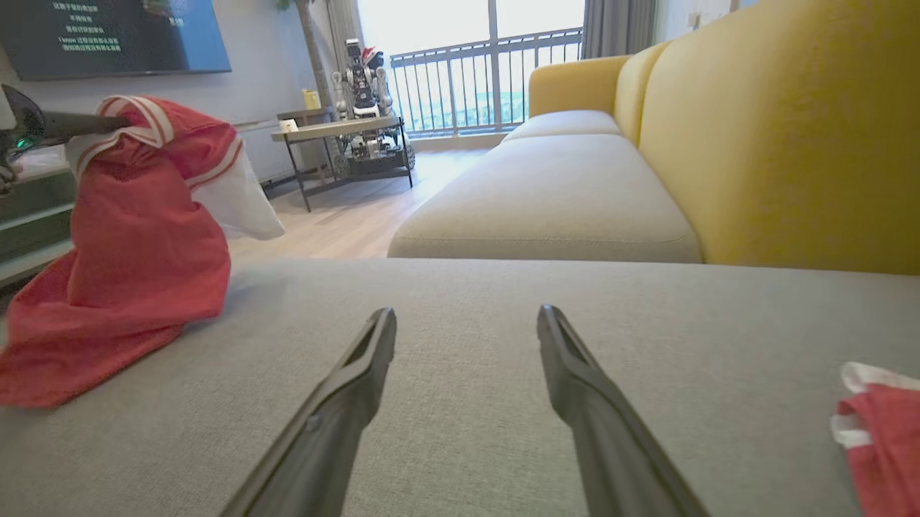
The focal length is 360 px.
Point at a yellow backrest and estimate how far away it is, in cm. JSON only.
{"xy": [780, 138], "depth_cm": 42.4}
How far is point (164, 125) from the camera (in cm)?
32.5
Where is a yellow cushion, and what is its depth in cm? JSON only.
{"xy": [630, 117], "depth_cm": 153.3}
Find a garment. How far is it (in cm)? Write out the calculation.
Position in the image: (167, 192)
Opposite edges: (107, 378), (202, 114)
Size in pixels = sqrt((202 - 107)^2 + (378 - 114)^2) = 281 px
Actual size ≈ 26.5 cm
Distance from the camera = focal length * actual size / size in pixels = 360 * 26.5 / 281 = 34.0 cm
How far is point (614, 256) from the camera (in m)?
0.578
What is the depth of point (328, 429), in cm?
6.8
